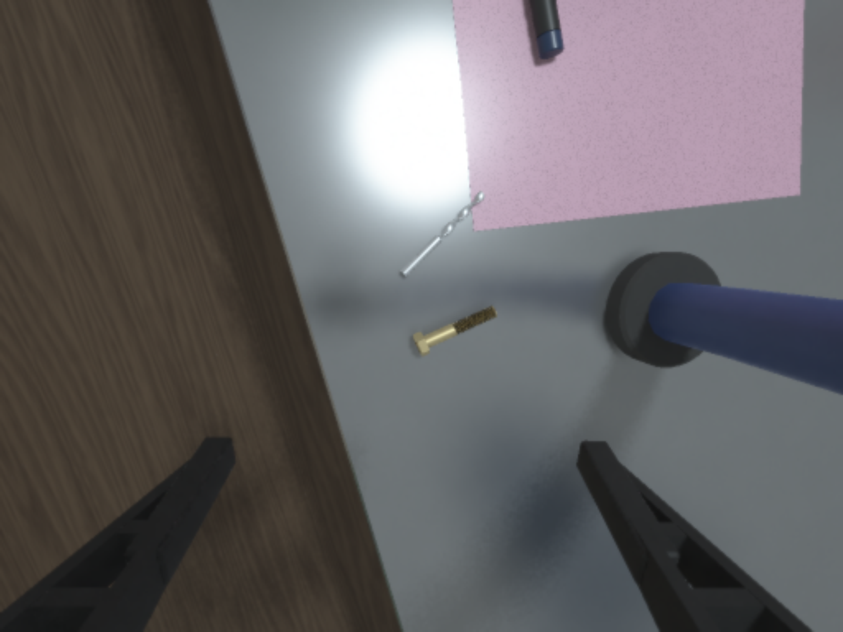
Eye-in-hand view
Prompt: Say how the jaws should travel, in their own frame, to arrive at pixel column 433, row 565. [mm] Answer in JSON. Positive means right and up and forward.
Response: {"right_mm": 16, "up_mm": -253, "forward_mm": 177}

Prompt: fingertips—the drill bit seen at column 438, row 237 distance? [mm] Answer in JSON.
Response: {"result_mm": 232}

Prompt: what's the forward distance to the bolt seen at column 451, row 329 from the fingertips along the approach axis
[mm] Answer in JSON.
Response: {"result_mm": 212}

